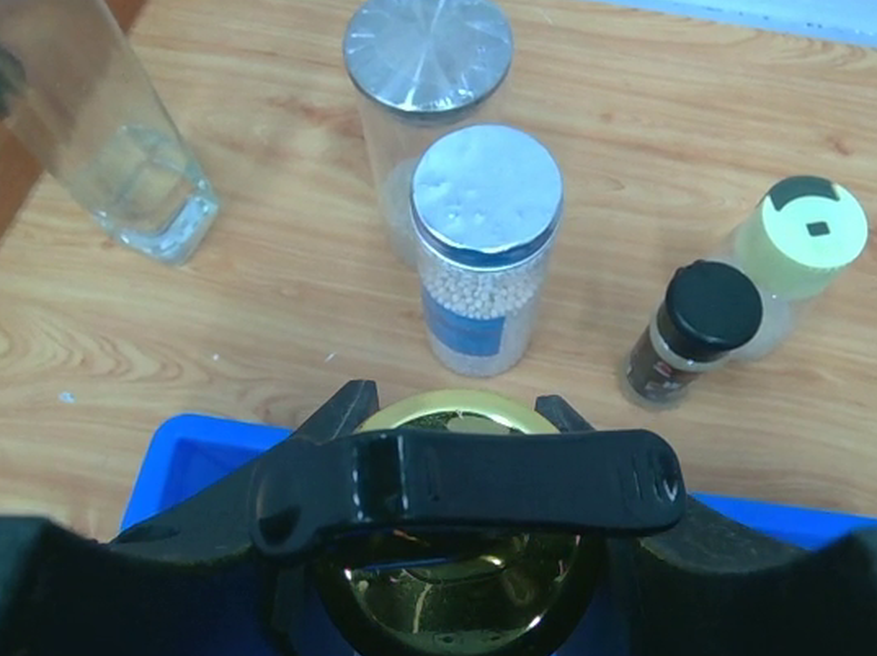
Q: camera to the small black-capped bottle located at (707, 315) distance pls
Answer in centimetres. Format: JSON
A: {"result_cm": 29.2}
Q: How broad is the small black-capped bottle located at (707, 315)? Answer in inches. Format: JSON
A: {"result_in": 1.4}
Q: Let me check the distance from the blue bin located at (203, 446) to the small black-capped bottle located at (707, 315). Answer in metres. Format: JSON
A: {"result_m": 0.219}
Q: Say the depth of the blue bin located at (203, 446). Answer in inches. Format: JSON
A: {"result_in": 11.7}
